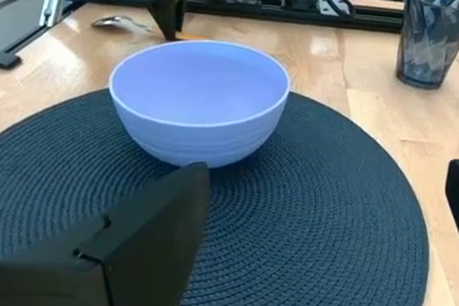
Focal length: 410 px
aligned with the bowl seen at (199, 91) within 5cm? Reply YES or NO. NO.
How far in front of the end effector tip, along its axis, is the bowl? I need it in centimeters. 29.2cm.
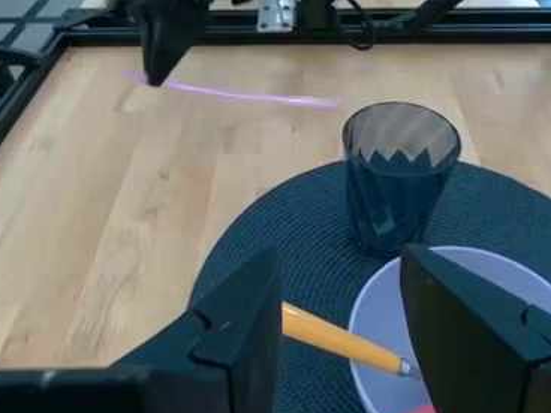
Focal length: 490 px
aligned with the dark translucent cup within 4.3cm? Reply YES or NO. NO.
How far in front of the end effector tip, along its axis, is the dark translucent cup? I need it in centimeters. 30.3cm.
